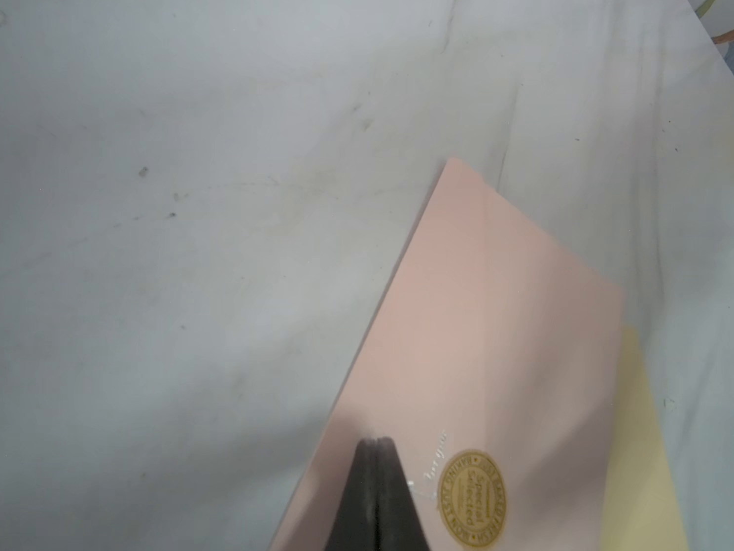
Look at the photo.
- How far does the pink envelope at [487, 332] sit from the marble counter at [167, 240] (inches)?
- 4.4 in
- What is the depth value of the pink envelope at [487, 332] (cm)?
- 12.8 cm
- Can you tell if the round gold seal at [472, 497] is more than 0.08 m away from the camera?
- yep
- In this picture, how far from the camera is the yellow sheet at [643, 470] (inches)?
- 5.7 in
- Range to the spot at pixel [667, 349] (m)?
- 0.178 m
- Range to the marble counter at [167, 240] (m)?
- 0.094 m
